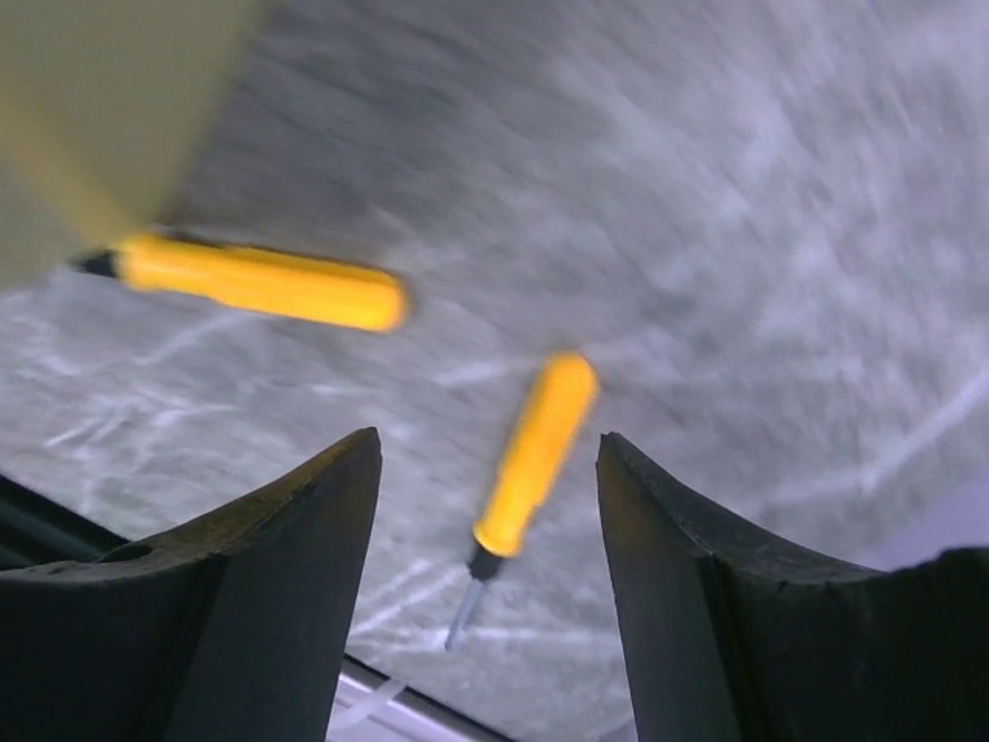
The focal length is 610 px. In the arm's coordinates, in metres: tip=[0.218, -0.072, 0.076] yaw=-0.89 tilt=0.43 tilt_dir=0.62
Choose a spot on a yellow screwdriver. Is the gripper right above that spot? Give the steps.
Yellow screwdriver: pixel (561, 398)
Where the gripper would land: (487, 335)
Gap right in the picture ≈ 0.025 m
Gap up in the picture ≈ -0.019 m
Picture right, in the arm's axes = (cos(yaw), sin(yaw)) = (cos(-0.89), sin(-0.89)) = (0.629, -0.777)
Picture up, in the arm's axes = (-sin(yaw), cos(yaw)) = (0.777, 0.629)
Move = gap right × picture right + gap up × picture up = 0.025 × (0.629, -0.777) + (-0.019) × (0.777, 0.629) = (0.001, -0.031) m
Goal = tip + move = (0.218, -0.072) + (0.001, -0.031) = (0.219, -0.103) m
Distance to move = √(0.001² + (-0.031)²) = 0.031 m
Lined up (within 0.02 m)? 0.031 ≥ 0.02, so no
